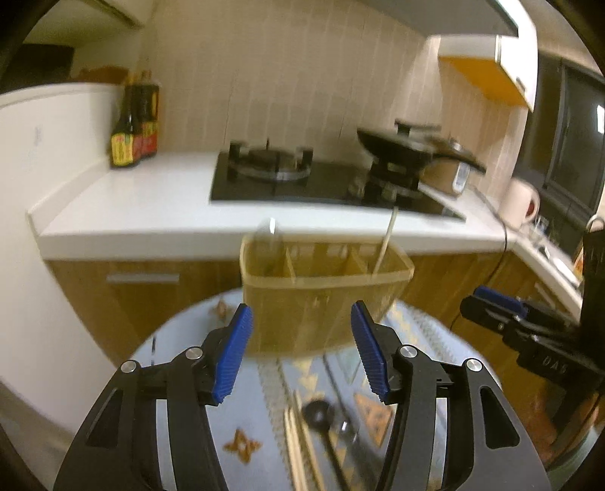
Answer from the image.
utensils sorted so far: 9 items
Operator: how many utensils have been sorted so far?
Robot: 9 items
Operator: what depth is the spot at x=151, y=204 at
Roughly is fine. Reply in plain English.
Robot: 33 centimeters or so.
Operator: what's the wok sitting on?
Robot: the black stove
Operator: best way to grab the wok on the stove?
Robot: by its handle, keep it level
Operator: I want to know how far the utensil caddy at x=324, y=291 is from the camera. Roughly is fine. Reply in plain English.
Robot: I'd say 21 centimeters.
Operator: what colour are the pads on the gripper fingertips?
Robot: blue
